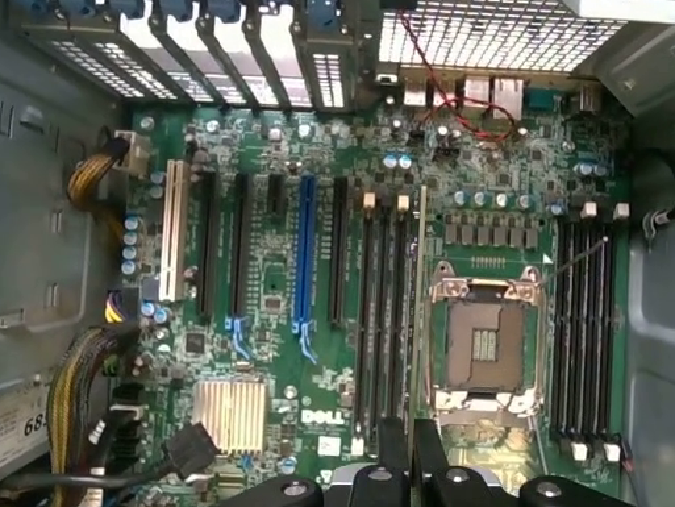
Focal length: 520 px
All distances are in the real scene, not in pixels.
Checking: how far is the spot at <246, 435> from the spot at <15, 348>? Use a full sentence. The estimated distance from the spot at <15, 348> to the spot at <246, 435> is 13.8 cm.
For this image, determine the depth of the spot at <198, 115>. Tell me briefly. The depth of the spot at <198, 115> is 33.5 cm.
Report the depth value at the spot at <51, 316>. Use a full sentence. The estimated depth of the spot at <51, 316> from the camera is 27.7 cm.
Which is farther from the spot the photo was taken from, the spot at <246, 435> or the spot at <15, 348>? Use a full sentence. When the spot at <246, 435> and the spot at <15, 348> are compared by camera distance, the farther is the spot at <246, 435>.
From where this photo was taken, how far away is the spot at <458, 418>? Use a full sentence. The picture puts the spot at <458, 418> at a depth of 31.5 cm.
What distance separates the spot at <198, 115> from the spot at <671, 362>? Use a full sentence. Taking depth into account, the spot at <198, 115> and the spot at <671, 362> are 31.8 cm apart.
